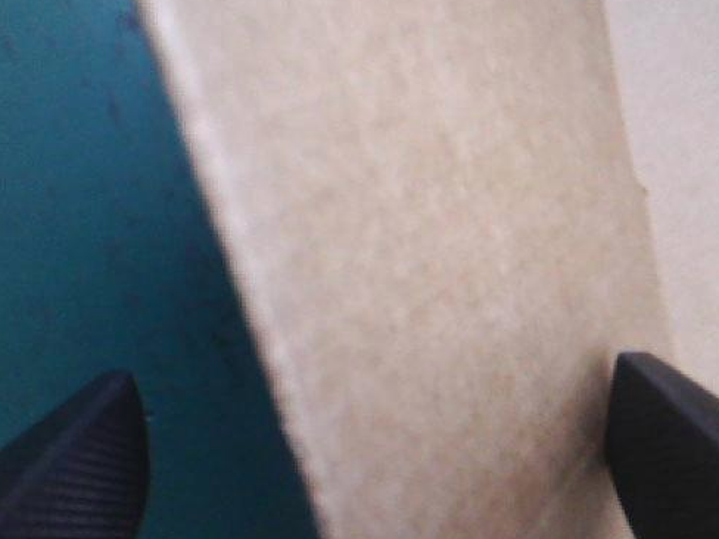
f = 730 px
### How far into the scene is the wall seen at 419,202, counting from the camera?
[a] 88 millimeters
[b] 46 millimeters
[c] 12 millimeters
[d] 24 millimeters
a

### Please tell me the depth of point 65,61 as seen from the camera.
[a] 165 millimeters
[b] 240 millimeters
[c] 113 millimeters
a

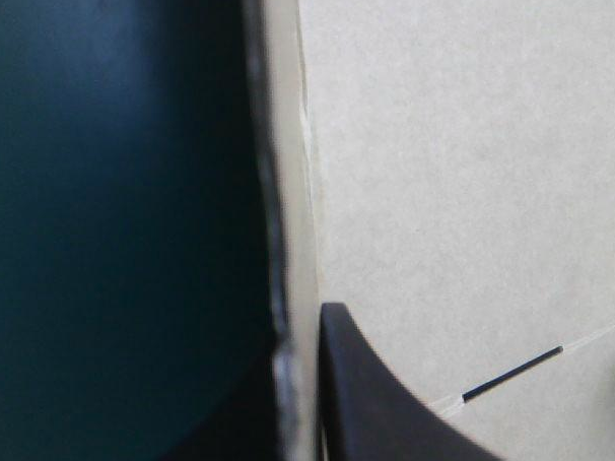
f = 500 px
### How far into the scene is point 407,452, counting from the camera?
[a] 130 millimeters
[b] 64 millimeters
b

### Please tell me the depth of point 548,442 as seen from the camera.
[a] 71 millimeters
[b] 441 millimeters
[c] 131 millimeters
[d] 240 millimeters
d

